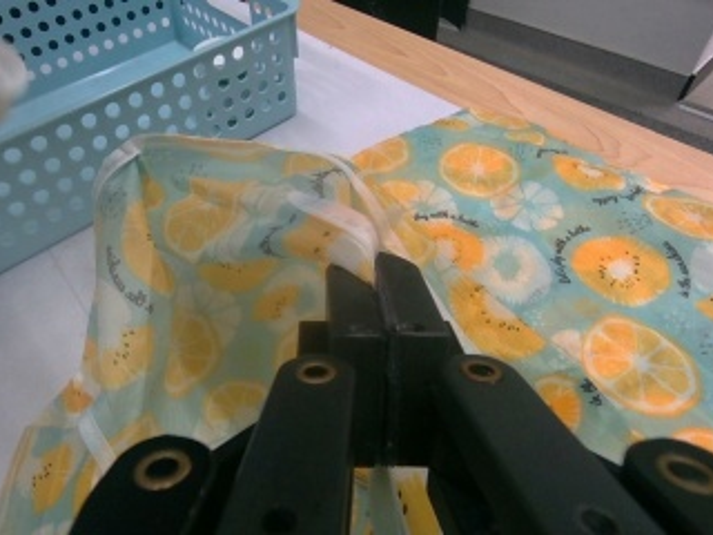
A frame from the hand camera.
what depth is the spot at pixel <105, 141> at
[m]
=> 0.280 meters
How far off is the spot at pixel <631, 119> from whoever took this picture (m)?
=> 1.388 meters
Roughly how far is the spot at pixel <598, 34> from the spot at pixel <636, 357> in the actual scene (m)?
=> 1.565 meters
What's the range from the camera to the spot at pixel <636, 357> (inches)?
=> 9.4 inches
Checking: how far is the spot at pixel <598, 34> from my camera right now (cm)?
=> 148.7 centimeters
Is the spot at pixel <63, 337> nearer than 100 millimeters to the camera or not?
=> no
